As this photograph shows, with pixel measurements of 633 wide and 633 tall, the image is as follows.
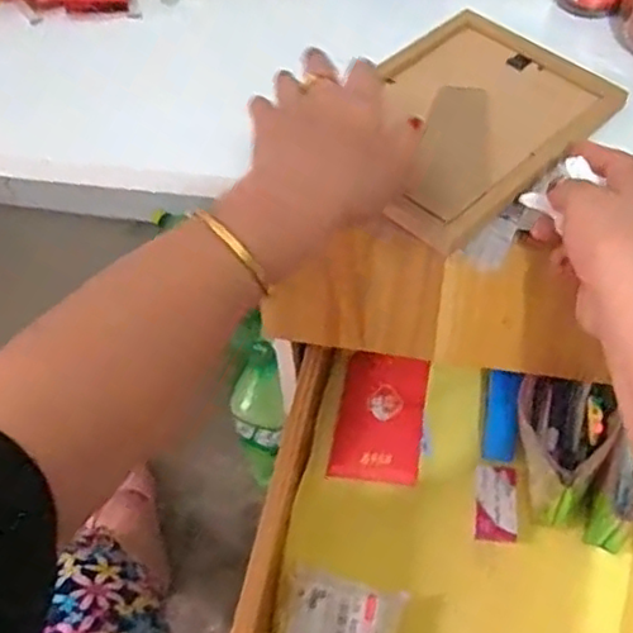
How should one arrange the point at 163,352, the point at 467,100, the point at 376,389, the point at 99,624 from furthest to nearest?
1. the point at 376,389
2. the point at 99,624
3. the point at 467,100
4. the point at 163,352

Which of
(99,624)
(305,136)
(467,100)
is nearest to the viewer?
(305,136)

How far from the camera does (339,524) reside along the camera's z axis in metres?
0.71

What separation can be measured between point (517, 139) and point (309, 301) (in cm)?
20.5

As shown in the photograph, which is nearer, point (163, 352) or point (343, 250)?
point (163, 352)

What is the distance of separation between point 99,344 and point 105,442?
0.05m

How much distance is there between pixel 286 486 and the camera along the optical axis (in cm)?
63.9

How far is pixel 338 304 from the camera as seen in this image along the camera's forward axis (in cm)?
61.8

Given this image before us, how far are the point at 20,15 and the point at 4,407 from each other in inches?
17.61

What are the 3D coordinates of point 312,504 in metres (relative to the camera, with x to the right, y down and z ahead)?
(-0.002, 0.171, 0.713)

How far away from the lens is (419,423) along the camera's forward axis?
2.467 ft

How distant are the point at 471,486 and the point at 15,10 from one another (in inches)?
22.59

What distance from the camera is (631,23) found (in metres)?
0.58

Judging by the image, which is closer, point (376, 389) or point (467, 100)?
point (467, 100)

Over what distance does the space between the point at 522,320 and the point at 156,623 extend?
1.419 ft

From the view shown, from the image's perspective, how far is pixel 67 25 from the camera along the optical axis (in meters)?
0.68

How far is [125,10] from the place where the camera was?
683 mm

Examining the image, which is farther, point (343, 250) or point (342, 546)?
point (342, 546)

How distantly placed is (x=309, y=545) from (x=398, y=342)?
202 millimetres

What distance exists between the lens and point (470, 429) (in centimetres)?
74.3

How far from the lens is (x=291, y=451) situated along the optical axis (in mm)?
660

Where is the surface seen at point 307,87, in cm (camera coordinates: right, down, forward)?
(-0.5, -13.9, 47.1)

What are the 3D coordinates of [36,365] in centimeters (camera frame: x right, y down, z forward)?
(-12.3, 2.1, 35.6)
